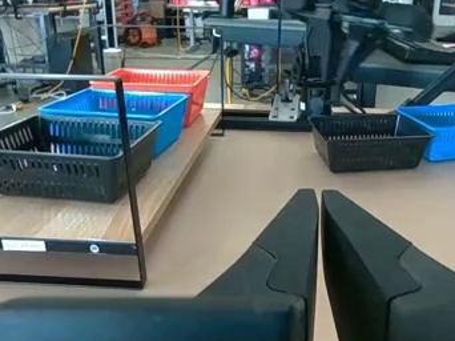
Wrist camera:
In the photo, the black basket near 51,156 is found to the left of the gripper.
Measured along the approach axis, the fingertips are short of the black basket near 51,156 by 27.1 cm.
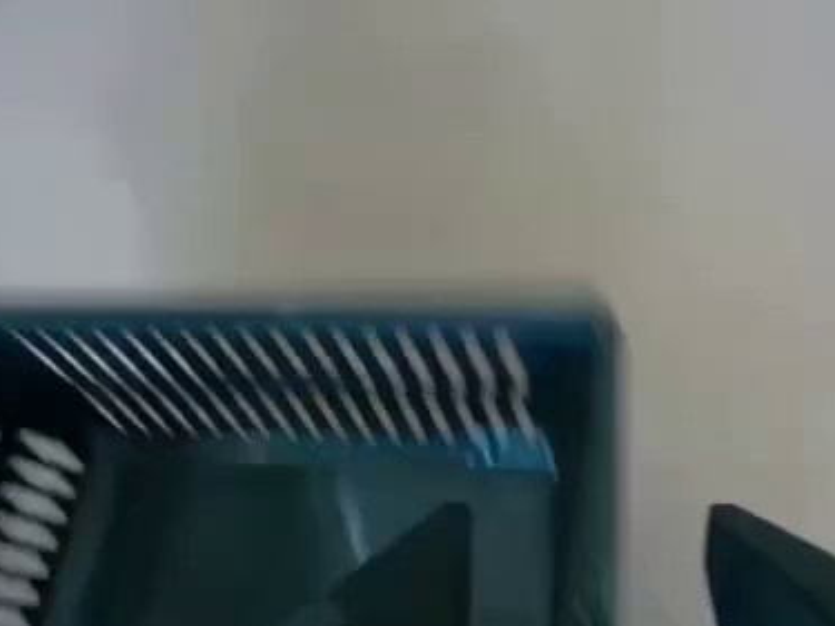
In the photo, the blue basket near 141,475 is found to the left of the gripper.
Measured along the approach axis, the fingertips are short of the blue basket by 4.5 cm.
